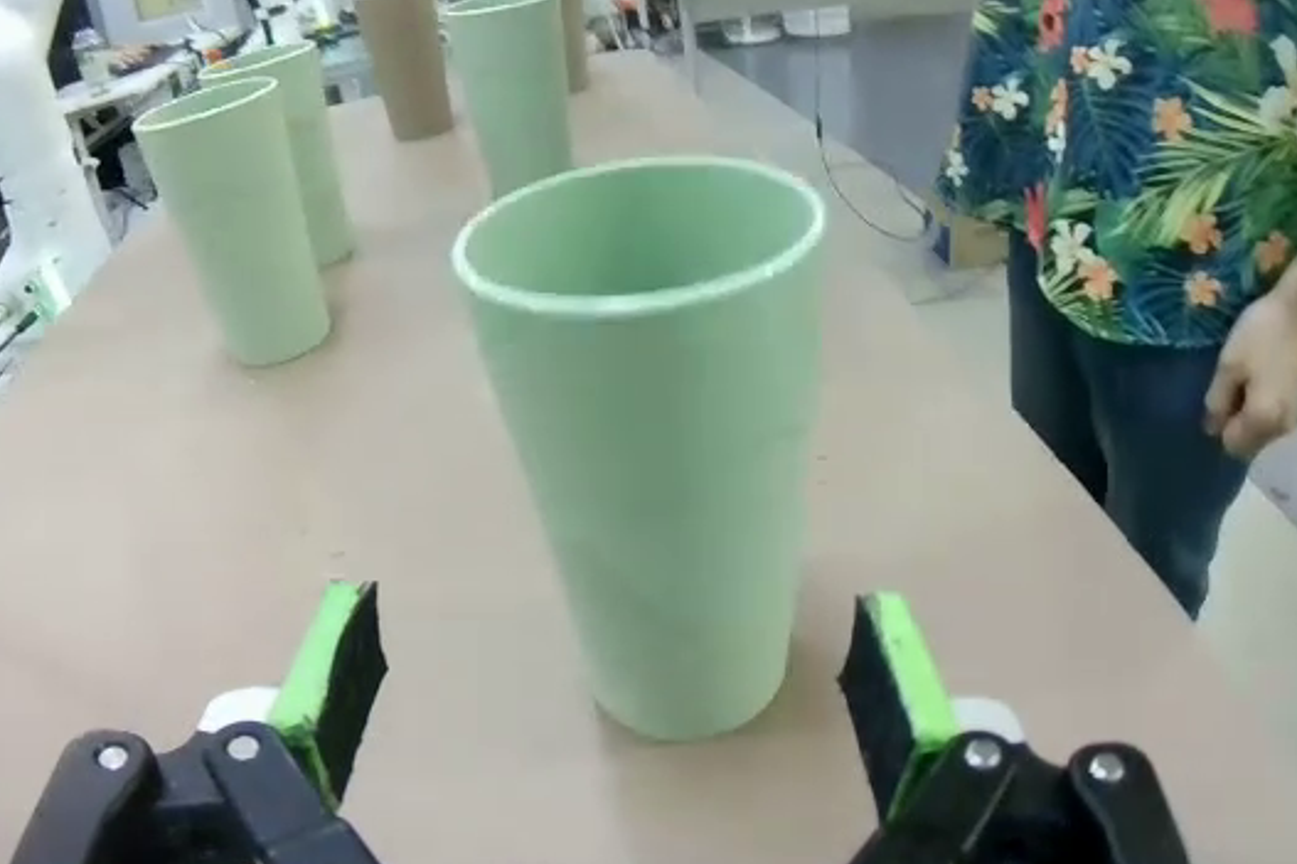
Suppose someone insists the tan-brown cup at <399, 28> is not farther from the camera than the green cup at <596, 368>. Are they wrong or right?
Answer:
wrong
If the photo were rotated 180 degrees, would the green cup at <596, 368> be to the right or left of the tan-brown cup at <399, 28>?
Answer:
left
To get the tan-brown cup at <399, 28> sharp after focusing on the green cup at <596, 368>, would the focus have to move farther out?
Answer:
yes
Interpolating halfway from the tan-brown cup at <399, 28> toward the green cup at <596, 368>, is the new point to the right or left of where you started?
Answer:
right
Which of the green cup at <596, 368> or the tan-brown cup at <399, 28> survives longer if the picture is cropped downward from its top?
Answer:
the green cup
